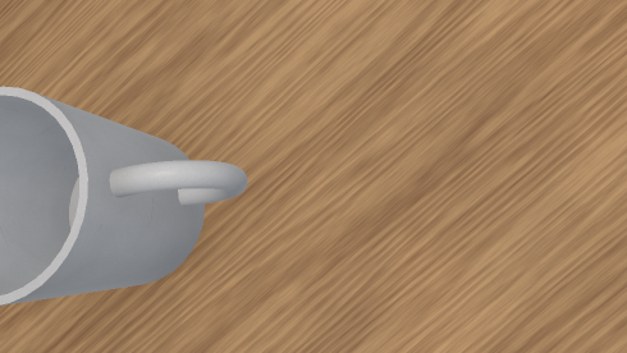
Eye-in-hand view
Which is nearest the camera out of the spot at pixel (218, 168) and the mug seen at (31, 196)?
spot at pixel (218, 168)

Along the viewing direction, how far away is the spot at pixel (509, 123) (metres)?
0.218

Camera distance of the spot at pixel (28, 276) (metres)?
0.210

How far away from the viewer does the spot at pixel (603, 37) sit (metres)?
0.213

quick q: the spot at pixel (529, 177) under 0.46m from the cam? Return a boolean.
true

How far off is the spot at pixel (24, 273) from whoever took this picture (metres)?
0.212

